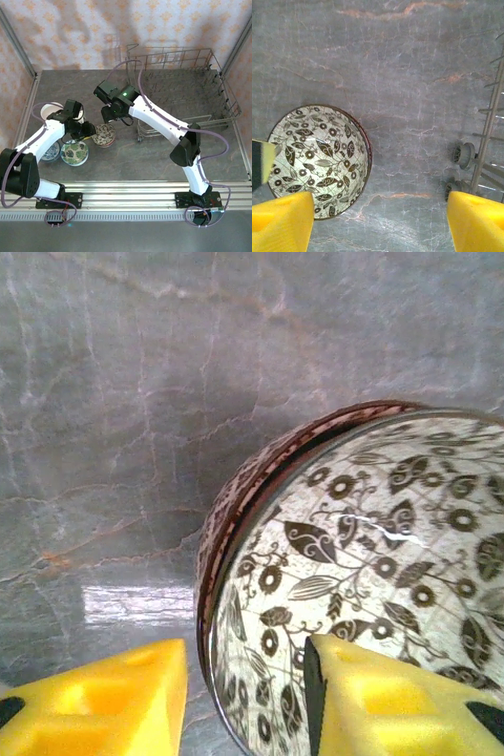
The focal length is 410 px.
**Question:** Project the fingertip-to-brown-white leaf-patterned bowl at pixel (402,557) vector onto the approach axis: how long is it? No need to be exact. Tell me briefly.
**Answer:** The brown-white leaf-patterned bowl at pixel (402,557) is 7cm ahead.

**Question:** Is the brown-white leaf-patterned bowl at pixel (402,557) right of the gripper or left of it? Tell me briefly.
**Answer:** Should be right.

